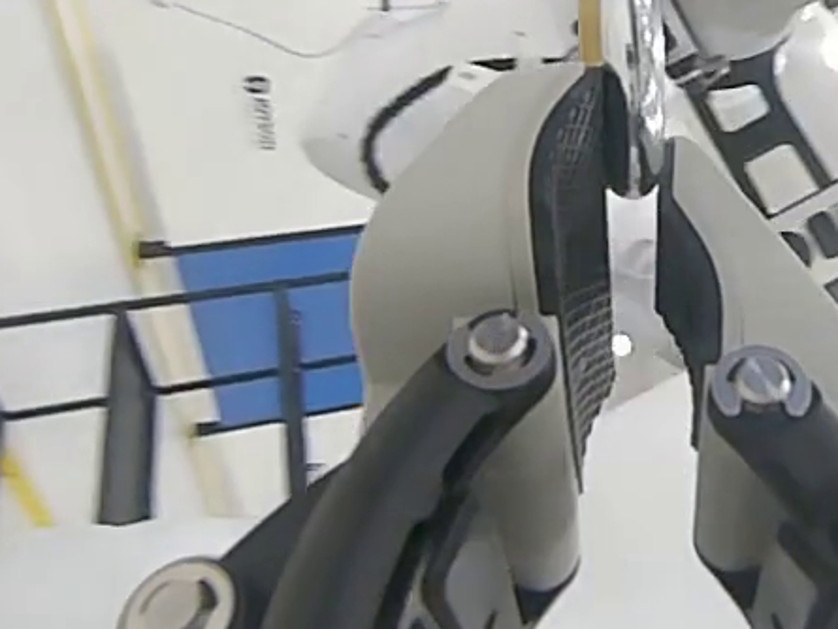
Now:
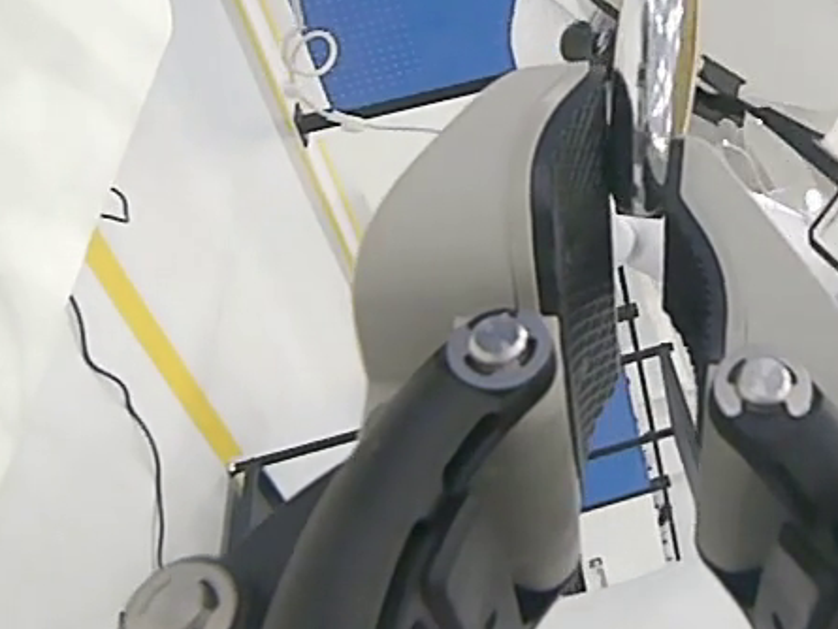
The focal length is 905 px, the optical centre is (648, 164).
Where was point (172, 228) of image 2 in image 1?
out of view
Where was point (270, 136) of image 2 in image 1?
out of view
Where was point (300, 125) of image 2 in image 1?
out of view
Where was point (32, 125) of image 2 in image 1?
out of view
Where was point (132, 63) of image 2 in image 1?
out of view
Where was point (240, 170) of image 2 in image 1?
out of view
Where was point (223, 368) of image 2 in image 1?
out of view
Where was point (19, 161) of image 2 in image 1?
out of view
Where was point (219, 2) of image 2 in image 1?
out of view
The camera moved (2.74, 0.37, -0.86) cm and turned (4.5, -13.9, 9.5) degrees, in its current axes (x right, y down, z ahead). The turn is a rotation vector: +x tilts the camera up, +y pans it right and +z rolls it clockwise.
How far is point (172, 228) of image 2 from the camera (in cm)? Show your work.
Same point in image 1: out of view, so can't triangulate
Depth by eye: about 233.1 cm
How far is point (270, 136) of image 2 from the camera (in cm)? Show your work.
Same point in image 1: out of view, so can't triangulate
Depth by eye: about 340.8 cm
